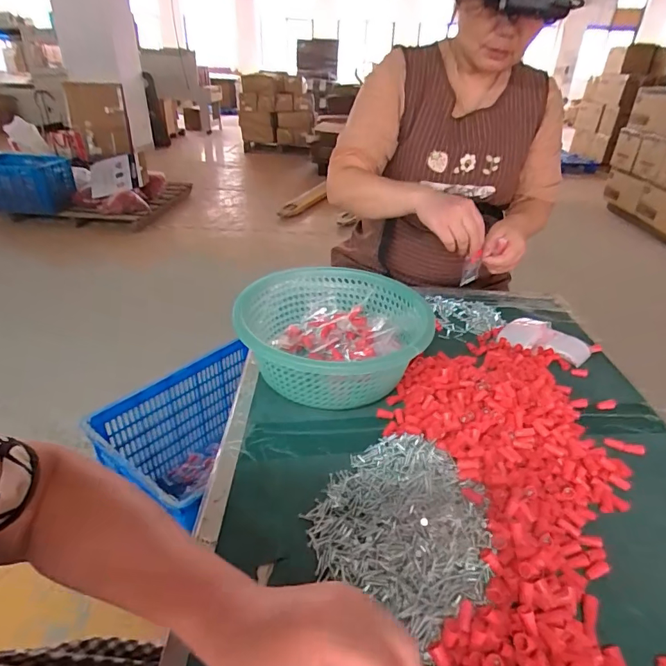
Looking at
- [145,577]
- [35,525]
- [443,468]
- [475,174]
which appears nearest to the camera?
[145,577]

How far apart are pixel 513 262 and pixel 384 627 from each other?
0.687 m

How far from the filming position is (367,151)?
884 millimetres

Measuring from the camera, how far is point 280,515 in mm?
452

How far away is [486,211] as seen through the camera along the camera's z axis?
3.388 ft

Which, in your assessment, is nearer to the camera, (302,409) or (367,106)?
(302,409)

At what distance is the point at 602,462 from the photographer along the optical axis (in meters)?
0.515

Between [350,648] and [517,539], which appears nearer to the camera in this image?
[350,648]

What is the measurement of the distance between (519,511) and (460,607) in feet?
0.427

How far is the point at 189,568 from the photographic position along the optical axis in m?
0.290

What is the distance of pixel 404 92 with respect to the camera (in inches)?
34.04

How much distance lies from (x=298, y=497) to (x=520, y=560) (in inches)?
8.69

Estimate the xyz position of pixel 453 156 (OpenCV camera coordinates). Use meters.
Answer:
(0.251, -0.367, 0.910)

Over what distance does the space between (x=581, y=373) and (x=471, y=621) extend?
47.3cm

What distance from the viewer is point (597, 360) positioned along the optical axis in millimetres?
738

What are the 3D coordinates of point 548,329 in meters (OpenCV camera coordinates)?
(0.372, -0.006, 0.758)

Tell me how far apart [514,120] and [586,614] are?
916mm

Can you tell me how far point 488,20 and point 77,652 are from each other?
1.079 m

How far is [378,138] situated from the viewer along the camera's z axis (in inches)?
34.96

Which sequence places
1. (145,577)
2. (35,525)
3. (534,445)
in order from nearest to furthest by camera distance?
(145,577)
(35,525)
(534,445)

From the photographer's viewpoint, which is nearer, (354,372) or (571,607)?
(571,607)

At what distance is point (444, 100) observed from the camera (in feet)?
2.922

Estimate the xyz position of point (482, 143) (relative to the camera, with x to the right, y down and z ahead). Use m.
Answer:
(0.304, -0.386, 0.893)
